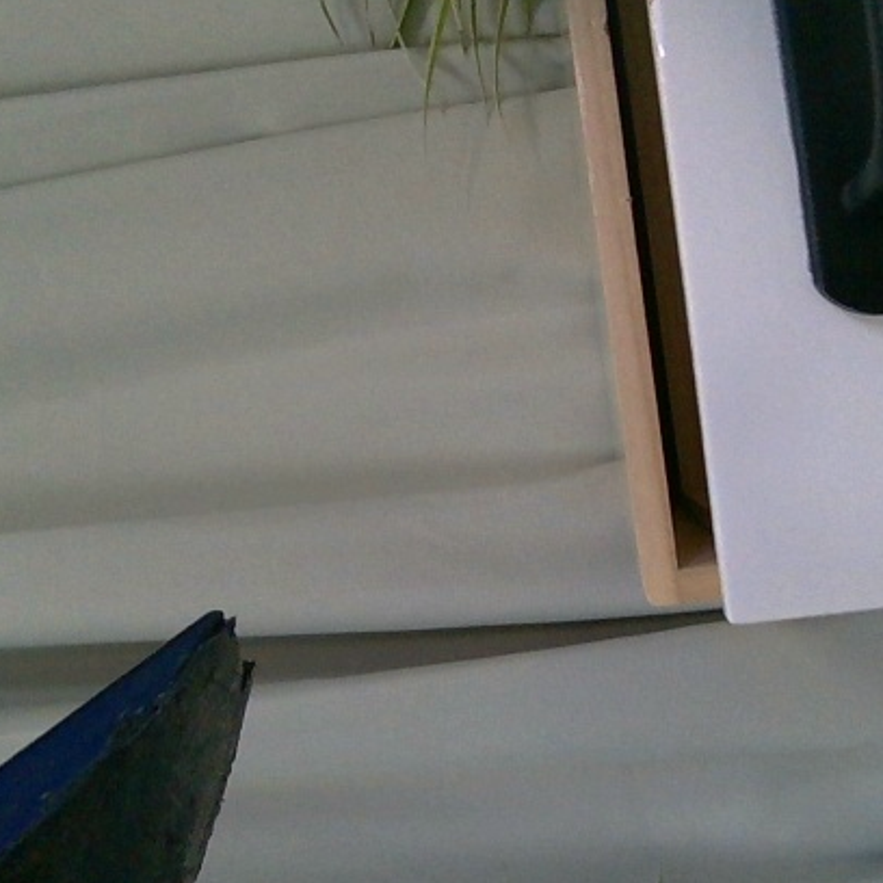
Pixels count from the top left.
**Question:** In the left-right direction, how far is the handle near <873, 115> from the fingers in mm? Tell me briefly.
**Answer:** Roughly 55 millimetres to the right.

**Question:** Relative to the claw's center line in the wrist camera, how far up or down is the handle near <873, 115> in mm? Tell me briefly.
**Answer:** That's 46 millimetres up, gripper frame.

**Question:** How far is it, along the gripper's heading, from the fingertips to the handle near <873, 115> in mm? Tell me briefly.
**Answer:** It's 83 millimetres.

